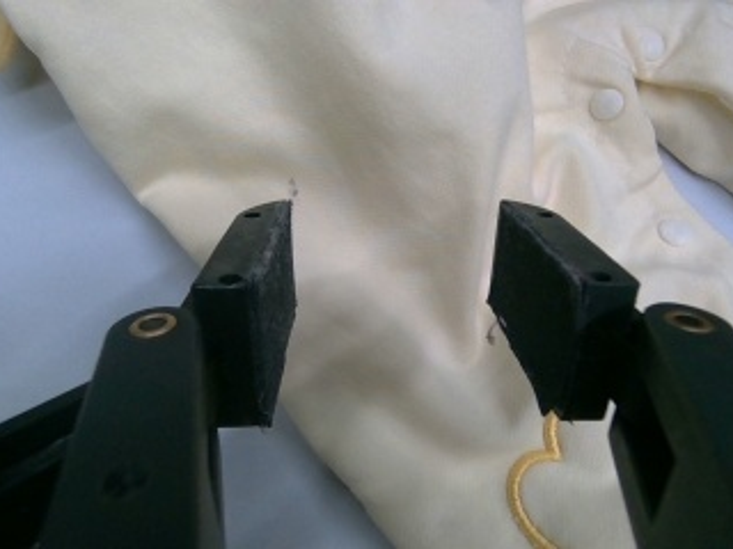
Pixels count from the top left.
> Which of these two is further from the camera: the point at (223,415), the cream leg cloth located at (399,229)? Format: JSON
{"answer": "cream leg cloth located at (399,229)"}
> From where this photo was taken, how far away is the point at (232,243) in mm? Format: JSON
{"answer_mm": 92}
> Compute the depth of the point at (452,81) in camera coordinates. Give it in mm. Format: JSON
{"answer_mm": 145}
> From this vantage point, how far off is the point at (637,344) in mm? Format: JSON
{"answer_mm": 77}
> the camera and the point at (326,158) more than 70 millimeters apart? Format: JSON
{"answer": true}
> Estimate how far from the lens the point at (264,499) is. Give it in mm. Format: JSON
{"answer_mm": 123}
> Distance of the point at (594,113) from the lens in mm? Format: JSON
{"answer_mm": 195}
